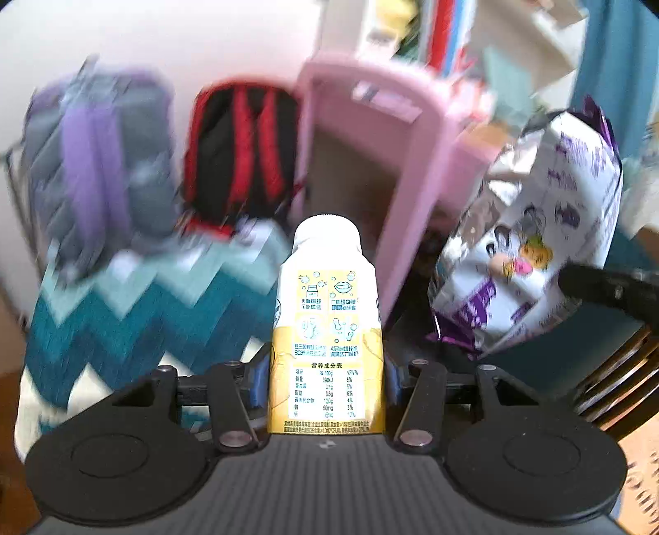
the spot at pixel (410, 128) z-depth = 42.7 centimeters.
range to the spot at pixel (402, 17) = 50.1 centimeters.
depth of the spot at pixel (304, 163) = 75.0 centimeters.
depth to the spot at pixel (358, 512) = 4.1 centimeters.
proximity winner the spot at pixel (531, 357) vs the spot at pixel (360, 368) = The spot at pixel (360, 368).
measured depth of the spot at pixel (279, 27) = 56.2 centimeters.
